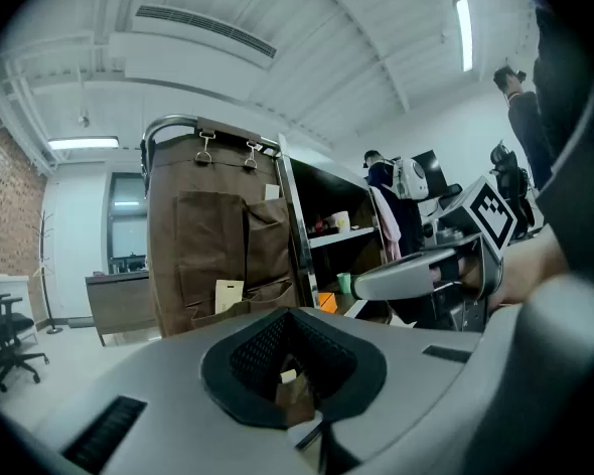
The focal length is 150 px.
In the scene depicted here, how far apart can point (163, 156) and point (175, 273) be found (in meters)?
0.230

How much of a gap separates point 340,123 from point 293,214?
3.555 m

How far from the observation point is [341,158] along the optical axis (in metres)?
3.572

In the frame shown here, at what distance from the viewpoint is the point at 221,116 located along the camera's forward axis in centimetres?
174.9

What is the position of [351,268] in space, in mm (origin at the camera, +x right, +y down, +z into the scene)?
(398, 224, 1062)

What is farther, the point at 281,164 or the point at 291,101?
the point at 291,101

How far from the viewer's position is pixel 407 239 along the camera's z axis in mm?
1190

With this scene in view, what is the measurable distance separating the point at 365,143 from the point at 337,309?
13.167ft

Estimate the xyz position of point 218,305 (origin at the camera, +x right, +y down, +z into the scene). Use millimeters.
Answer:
(-137, 122, 239)

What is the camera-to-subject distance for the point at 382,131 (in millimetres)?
2946

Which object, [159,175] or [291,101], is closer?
[159,175]

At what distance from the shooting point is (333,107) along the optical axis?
2276 mm

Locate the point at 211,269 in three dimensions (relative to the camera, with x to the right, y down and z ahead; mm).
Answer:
(-144, 55, 234)

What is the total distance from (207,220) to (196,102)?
94.12 inches

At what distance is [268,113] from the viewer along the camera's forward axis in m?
2.097

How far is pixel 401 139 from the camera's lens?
8.967ft

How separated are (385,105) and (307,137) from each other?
5.979ft

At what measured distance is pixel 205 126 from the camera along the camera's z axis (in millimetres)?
227

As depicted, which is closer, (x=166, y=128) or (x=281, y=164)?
(x=166, y=128)

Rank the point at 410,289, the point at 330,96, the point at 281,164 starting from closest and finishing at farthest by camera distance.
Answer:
the point at 410,289 < the point at 281,164 < the point at 330,96

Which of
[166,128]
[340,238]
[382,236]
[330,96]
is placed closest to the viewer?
[166,128]

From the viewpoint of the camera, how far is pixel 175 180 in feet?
0.720

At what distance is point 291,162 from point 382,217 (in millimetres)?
929
